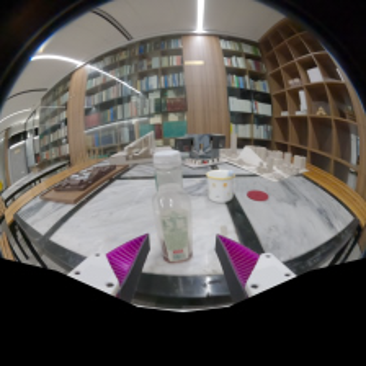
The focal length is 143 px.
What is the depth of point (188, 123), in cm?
234.4
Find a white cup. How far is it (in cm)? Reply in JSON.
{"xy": [219, 185], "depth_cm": 43.8}
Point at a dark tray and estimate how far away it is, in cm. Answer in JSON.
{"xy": [85, 180], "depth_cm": 62.4}
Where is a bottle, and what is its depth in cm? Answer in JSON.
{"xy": [170, 203], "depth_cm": 20.4}
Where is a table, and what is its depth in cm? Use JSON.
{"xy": [294, 213], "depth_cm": 34.8}
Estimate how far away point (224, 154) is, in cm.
126.6
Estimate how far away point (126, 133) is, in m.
2.498
